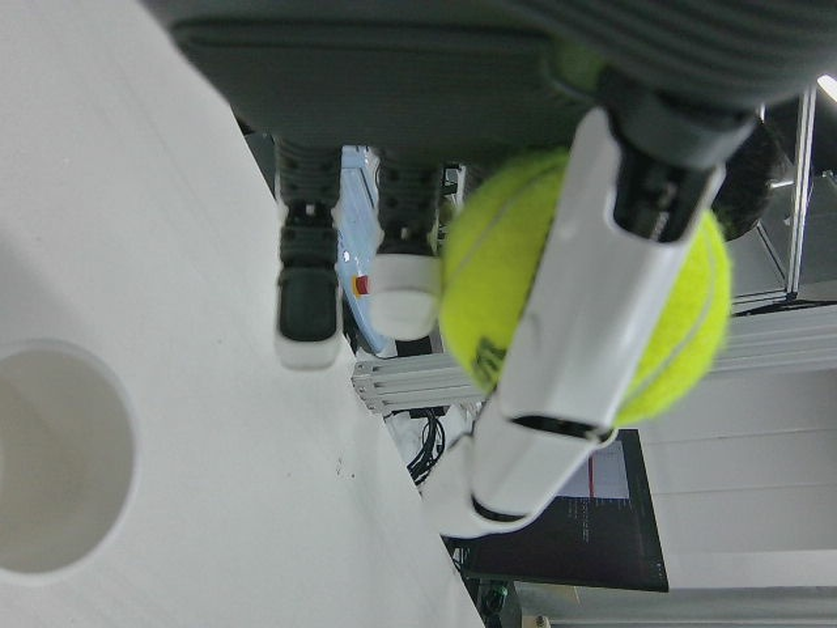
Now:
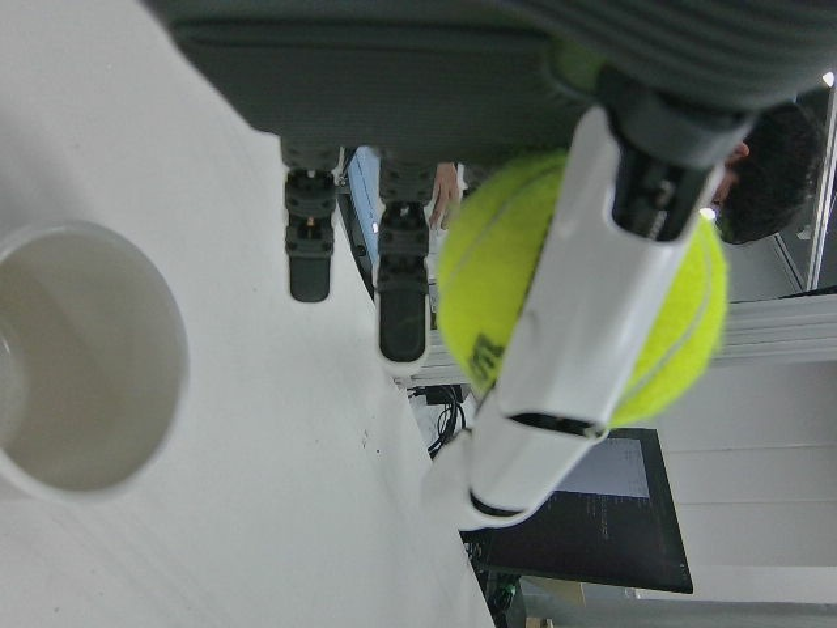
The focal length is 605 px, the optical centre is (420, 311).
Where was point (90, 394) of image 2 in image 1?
[58, 472]
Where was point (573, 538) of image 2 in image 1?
[555, 542]
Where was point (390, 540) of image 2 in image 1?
[369, 559]
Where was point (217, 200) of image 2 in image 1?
[179, 264]
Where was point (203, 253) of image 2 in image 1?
[167, 315]
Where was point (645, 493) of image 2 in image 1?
[625, 495]
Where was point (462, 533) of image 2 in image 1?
[453, 542]
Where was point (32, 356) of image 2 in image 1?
[5, 439]
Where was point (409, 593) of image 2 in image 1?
[391, 607]
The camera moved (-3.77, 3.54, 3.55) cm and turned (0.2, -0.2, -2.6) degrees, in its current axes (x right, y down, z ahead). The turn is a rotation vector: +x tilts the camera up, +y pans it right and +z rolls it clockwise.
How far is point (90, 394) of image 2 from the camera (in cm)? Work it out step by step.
Match in image 1: (58, 472)
Lens distortion: small
Corrected for the turn = (58, 472) rotated by (-0.2, 0.2, 2.6) degrees = (54, 457)
Disparity in y = 457 - 394 = 63 px
Pixels from centre = 457 - 311 = 146 px
Depth = (focal length × move down - pixels from centre × move ahead) / disparity = (605 × 3.54 - 146 × 3.55) / 63 = (2141.7 - 518.3) / 63 = 1623.4 / 63 = 25.8 cm
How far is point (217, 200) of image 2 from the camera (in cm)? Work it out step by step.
Match in image 1: (179, 264)
Lens distortion: small
Corrected for the turn = (179, 264) rotated by (-0.2, 0.2, 2.6) degrees = (184, 255)
Disparity in y = 255 - 200 = 55 px
Pixels from centre = 255 - 311 = -56 px
Depth = (focal length × move down - pixels from centre × move ahead) / disparity = (605 × 3.54 - (-56) × 3.55) / 55 = (2141.7 - (-198.8)) / 55 = 2340.5 / 55 = 42.6 cm
